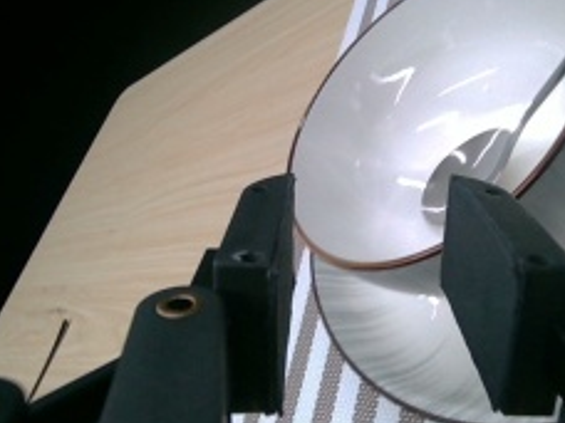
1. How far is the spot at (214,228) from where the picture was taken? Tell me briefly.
The spot at (214,228) is at a depth of 38.2 cm.
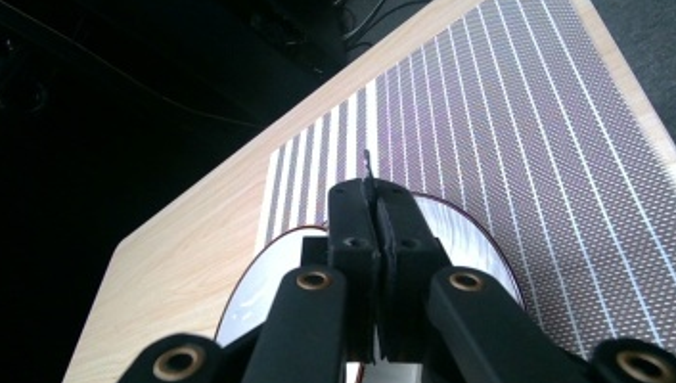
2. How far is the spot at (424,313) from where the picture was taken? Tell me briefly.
The spot at (424,313) is at a depth of 7.8 cm.
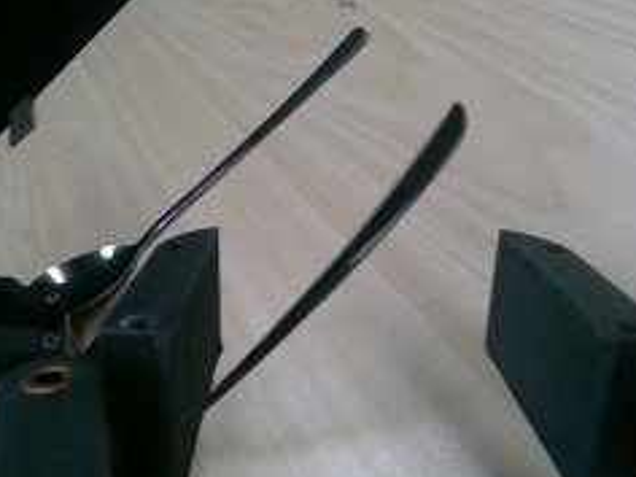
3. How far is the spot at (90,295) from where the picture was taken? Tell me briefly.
The spot at (90,295) is at a depth of 24.2 cm.
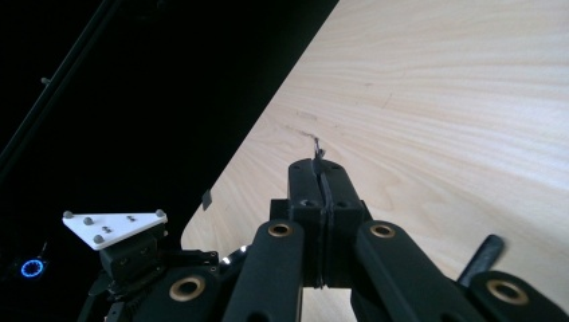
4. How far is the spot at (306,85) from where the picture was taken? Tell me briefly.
The spot at (306,85) is at a depth of 44.4 cm.
